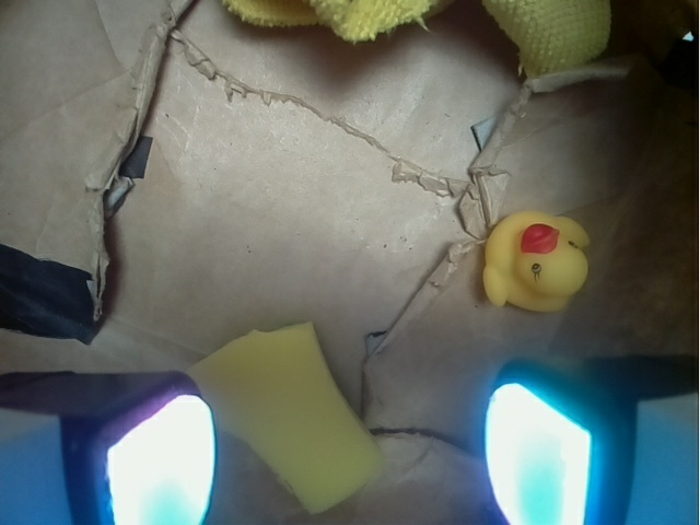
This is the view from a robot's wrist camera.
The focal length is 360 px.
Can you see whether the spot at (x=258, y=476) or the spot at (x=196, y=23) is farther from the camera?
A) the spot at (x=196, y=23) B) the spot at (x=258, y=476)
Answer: B) the spot at (x=258, y=476)
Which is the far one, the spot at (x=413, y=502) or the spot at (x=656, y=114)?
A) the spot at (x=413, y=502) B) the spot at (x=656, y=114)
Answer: A) the spot at (x=413, y=502)
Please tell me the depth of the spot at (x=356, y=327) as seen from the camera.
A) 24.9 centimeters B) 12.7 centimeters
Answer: B) 12.7 centimeters
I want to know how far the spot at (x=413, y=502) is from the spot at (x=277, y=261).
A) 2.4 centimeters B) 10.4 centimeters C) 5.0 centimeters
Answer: B) 10.4 centimeters
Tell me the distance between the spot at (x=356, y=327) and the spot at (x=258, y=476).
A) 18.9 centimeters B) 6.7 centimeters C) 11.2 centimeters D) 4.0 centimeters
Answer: B) 6.7 centimeters
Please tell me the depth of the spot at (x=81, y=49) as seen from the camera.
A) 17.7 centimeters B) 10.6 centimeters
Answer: B) 10.6 centimeters
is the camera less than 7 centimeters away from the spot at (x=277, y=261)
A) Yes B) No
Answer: B) No
